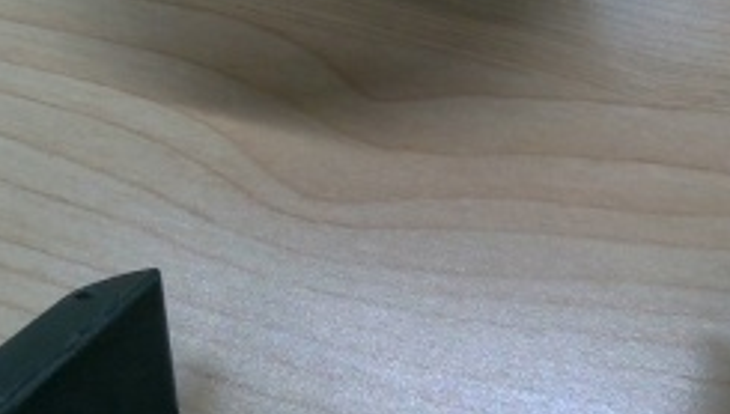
(1) What's the z-distance of the spot at [665, 242] from the camera?
A: 0.11 m B: 0.05 m
Solution: A: 0.11 m
(2) Give me the range from the camera to the spot at [78, 311].
A: 0.03 m B: 0.04 m C: 0.12 m D: 0.07 m
Solution: D: 0.07 m
(3) From the camera, how far is the spot at [207, 215]?
A: 0.44 m B: 0.06 m C: 0.23 m D: 0.12 m
Solution: D: 0.12 m
(4) How far does the camera sit from the spot at [490, 245]?
A: 0.11 m B: 0.19 m
Solution: A: 0.11 m
(5) Seen from the camera, which is farther off, the spot at [639, 373] or the spot at [293, 153]?
A: the spot at [293, 153] B: the spot at [639, 373]
Solution: A: the spot at [293, 153]
